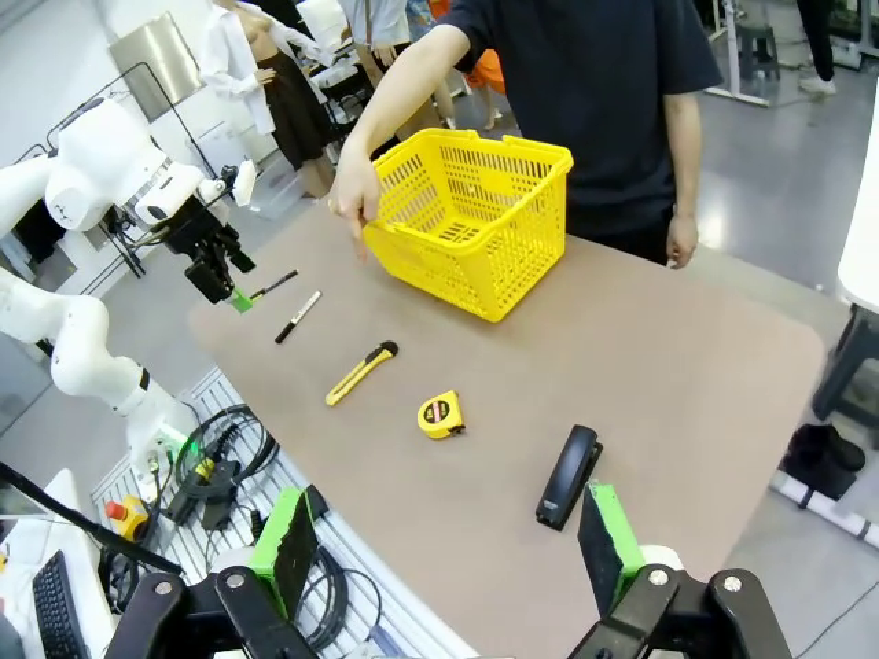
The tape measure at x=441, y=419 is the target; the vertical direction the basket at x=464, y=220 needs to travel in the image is down.
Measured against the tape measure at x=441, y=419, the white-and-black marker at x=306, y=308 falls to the left in the image.
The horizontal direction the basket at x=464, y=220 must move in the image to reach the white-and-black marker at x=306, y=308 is left.
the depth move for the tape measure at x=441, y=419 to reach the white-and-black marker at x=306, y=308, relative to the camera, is farther
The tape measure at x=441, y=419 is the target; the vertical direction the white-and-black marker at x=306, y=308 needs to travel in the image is down.
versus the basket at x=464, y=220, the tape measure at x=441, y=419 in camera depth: closer
